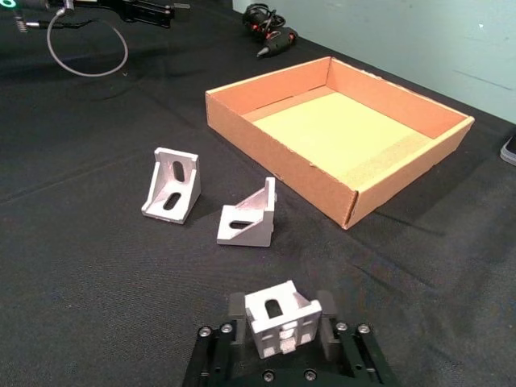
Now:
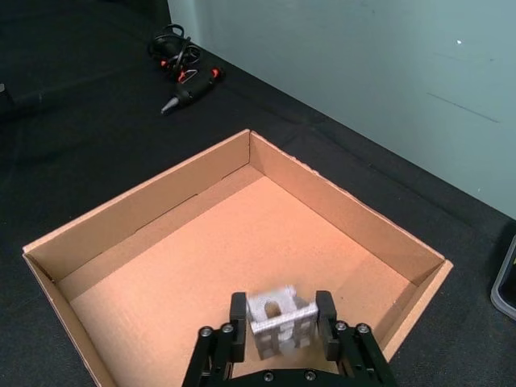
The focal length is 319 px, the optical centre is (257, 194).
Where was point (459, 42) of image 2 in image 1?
[480, 25]
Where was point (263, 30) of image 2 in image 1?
[312, 27]
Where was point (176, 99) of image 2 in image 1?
[267, 48]
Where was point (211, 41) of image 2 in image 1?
hidden
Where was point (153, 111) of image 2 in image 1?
[249, 57]
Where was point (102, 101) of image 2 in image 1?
[210, 50]
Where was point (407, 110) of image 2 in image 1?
[435, 87]
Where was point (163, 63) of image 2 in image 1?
[254, 27]
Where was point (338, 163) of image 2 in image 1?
hidden
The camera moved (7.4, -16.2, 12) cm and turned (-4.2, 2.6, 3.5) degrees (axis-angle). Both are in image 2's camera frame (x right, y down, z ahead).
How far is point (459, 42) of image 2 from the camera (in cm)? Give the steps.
Same point in image 1: (480, 25)
Lens distortion: small
Without the rotation = (480, 25) rotated by (4.2, -2.6, -3.5) degrees = (457, -14)
Disparity in y = -14 - 42 = -56 px
Pixels from centre = -14 - 194 = -208 px
Depth = (focal length * move down - pixels from centre * move ahead) / disparity = (319 * (-16.2) - (-208) * 12) / (-56) = (-5167.8 - (-2496)) / (-56) = -2671.8 / (-56) = 47.7 cm
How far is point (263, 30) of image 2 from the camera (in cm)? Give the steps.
Same point in image 1: (312, 27)
Lens distortion: small
Without the rotation = (312, 27) rotated by (4.2, -2.6, -3.5) degrees = (288, -6)
Disparity in y = -6 - 30 = -36 px
Pixels from centre = -6 - 194 = -200 px
Depth = (focal length * move down - pixels from centre * move ahead) / disparity = (319 * (-16.2) - (-200) * 12) / (-36) = (-5167.8 - (-2400)) / (-36) = -2767.8 / (-36) = 76.9 cm
